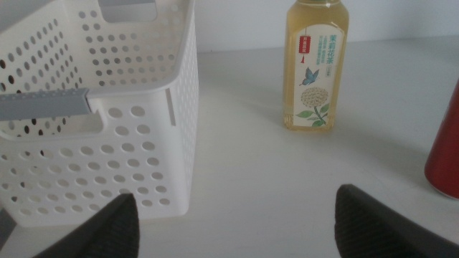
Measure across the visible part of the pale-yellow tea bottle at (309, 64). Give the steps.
Actual span ~ 5.8 cm
Edges: (284, 63), (342, 66)
Span in the image = sqrt((342 - 284)**2 + (66 - 63)**2) = 58 px
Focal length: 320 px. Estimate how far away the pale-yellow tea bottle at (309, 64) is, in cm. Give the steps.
Depth = focal length * actual span / span in the image = 320 * 5.8 / 58 = 32.0 cm
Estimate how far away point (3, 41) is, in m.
0.29
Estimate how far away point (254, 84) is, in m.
0.51
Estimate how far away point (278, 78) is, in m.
0.52
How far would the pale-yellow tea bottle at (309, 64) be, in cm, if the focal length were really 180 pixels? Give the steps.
Depth = focal length * actual span / span in the image = 180 * 5.8 / 58 = 18.0 cm
